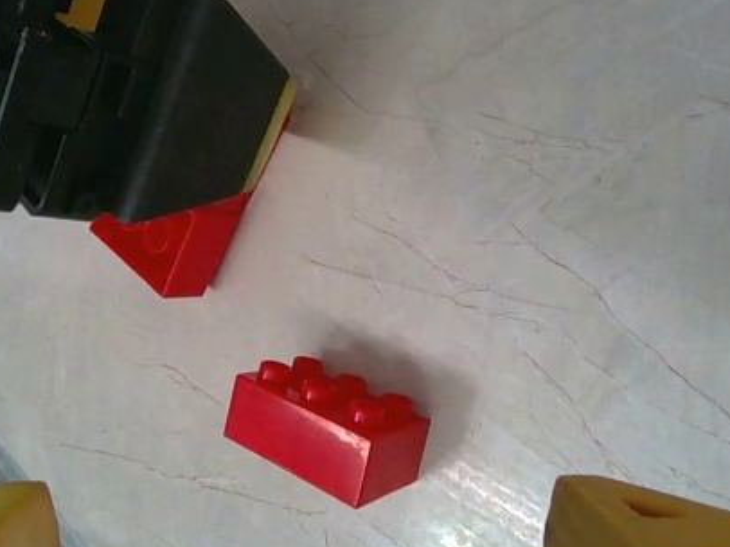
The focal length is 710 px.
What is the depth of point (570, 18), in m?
0.18
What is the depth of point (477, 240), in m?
0.19
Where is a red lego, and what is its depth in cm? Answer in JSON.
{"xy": [346, 439], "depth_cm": 18.0}
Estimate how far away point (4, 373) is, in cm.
33.7
